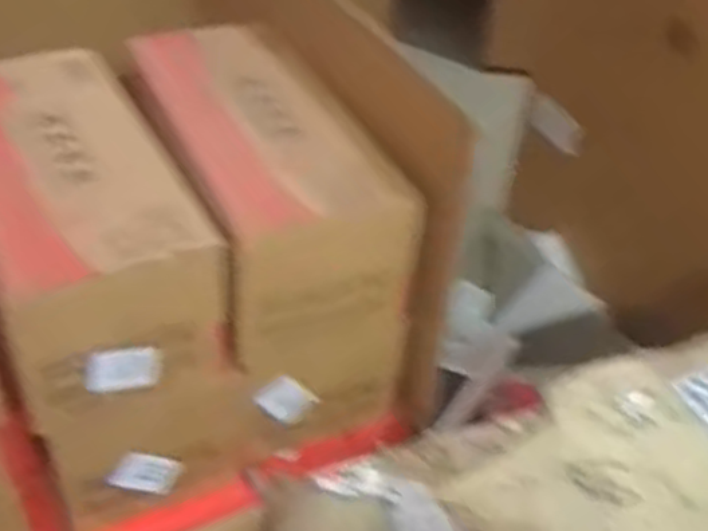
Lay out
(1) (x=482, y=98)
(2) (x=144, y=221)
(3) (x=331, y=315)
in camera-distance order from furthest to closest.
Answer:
(1) (x=482, y=98) → (3) (x=331, y=315) → (2) (x=144, y=221)

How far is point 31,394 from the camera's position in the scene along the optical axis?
56.5cm

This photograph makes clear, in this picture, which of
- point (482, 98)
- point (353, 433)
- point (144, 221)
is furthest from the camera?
point (482, 98)

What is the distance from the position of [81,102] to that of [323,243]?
23.2 cm

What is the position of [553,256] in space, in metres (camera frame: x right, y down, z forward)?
(0.286, -0.013, 1.331)

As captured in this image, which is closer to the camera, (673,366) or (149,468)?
(149,468)

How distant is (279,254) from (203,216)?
5.3 cm

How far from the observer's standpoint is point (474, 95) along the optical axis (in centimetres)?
206.1

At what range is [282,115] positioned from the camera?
2.300 feet

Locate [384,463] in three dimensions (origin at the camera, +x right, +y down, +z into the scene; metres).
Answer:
(0.021, 0.138, 0.648)

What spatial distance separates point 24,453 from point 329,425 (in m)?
0.235

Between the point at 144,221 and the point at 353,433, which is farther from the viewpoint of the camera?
the point at 353,433

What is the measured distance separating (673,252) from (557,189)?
0.723ft

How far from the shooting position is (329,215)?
605 mm

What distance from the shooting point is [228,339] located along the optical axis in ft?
2.021

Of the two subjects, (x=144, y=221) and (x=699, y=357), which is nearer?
(x=144, y=221)

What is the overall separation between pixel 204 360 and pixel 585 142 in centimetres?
81.5

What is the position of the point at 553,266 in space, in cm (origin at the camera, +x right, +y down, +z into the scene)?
(27.2, 0.1, 126.7)

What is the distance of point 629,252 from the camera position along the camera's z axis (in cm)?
121.7

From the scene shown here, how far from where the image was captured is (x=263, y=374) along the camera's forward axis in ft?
2.156

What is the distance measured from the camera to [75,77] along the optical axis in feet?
2.393

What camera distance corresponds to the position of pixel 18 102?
690 millimetres

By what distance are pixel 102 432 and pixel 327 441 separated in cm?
18.6
